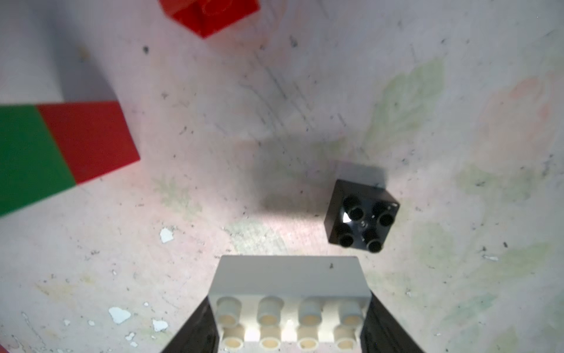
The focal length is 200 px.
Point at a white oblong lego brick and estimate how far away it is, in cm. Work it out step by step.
Pixel: (228, 313)
Opposite edges: (226, 327), (230, 297)
Size in the image = sqrt((230 - 226)**2 + (327 - 297)**2) = 30 px
Real size ~ 1.1 cm
Depth = focal length * real size / size in the image = 200 * 1.1 / 30 = 7.3 cm
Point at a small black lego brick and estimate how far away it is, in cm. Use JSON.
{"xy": [363, 206], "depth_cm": 10.4}
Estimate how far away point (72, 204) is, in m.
0.136
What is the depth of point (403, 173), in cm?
11.9
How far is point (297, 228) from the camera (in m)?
0.135
